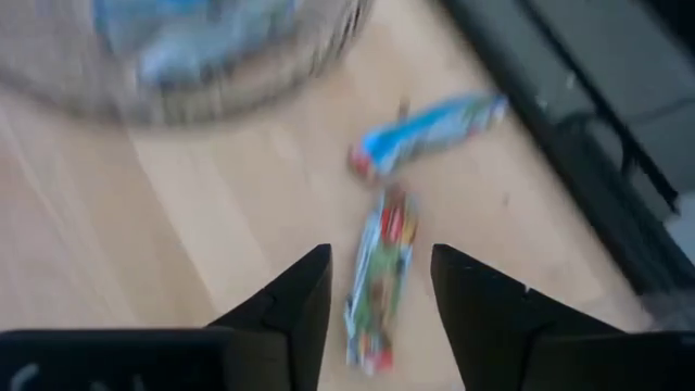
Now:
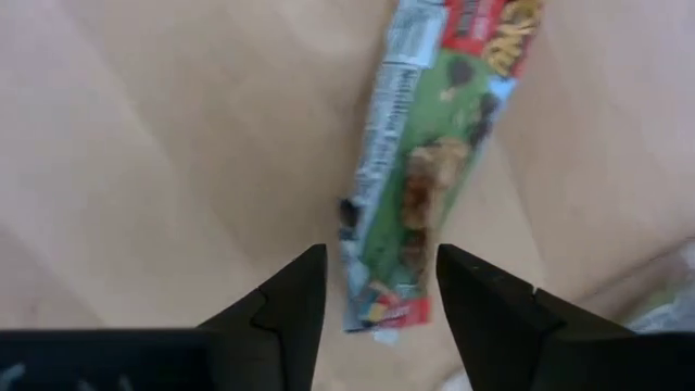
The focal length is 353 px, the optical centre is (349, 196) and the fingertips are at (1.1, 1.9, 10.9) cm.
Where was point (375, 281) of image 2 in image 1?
[359, 334]
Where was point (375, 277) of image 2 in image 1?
[359, 331]
